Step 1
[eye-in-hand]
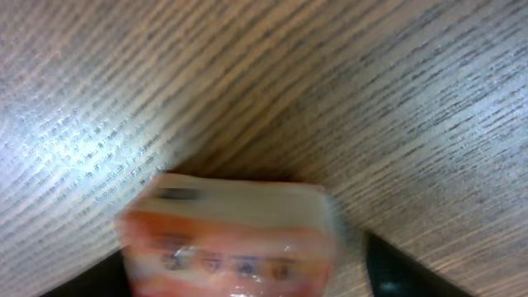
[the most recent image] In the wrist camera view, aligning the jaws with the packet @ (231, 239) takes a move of 7mm left and 23mm up.
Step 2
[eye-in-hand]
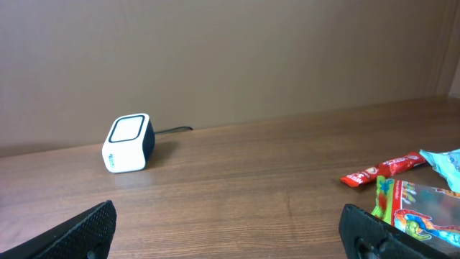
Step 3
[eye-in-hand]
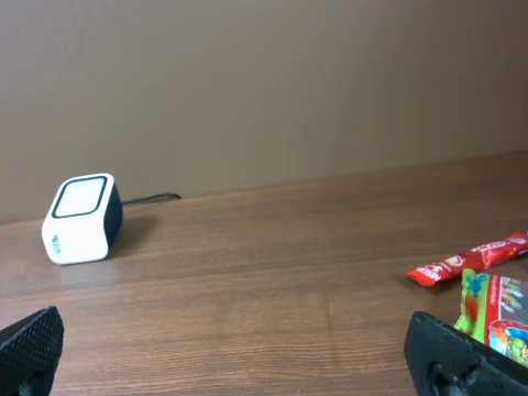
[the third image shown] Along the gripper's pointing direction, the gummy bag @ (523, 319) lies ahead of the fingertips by 135mm.
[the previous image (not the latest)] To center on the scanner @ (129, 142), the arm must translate left.
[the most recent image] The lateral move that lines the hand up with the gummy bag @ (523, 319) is 218mm right.
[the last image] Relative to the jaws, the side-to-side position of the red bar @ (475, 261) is 247mm right.
